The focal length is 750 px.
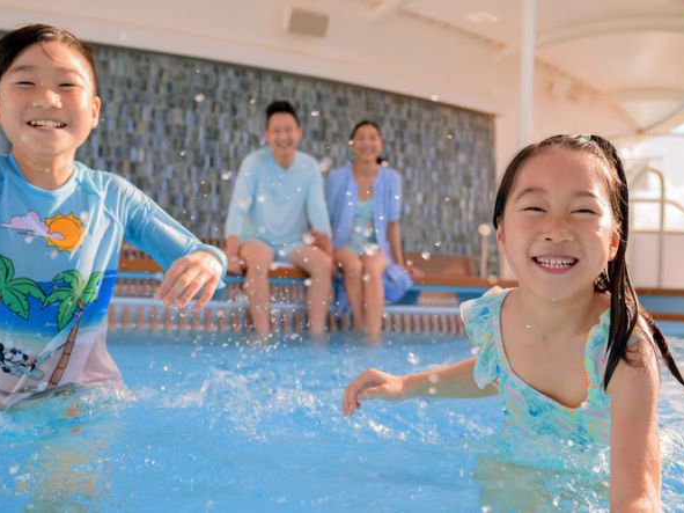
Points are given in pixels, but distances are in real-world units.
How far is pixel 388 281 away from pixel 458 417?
11.3 feet

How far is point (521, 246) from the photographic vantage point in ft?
4.88

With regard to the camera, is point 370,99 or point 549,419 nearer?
point 549,419

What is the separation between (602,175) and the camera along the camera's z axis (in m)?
1.49

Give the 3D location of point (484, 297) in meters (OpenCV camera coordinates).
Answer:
(0.39, 0.11, 2.03)

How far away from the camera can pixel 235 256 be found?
5553 millimetres

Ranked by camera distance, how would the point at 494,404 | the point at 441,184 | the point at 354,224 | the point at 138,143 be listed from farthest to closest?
the point at 441,184
the point at 138,143
the point at 354,224
the point at 494,404

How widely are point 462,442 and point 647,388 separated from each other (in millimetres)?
921

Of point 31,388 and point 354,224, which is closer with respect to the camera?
point 31,388

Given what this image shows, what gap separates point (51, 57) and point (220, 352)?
8.44 ft

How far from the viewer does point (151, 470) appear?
1773 millimetres

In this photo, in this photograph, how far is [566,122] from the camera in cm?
1316

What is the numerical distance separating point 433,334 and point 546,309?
432cm

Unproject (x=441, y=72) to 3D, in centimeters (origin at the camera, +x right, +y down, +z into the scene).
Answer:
(148, -273, 1104)

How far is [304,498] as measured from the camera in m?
1.60

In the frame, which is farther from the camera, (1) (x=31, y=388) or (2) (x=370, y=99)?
(2) (x=370, y=99)

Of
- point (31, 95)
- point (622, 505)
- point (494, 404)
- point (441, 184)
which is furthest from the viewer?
point (441, 184)

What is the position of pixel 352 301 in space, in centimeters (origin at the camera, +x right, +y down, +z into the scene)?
(8, 35, 576)

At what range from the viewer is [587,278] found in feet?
4.82

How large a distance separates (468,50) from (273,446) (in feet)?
33.4

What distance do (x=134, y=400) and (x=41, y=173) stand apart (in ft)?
2.65

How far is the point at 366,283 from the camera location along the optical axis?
5.82 metres

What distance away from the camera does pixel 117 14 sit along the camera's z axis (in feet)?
29.3
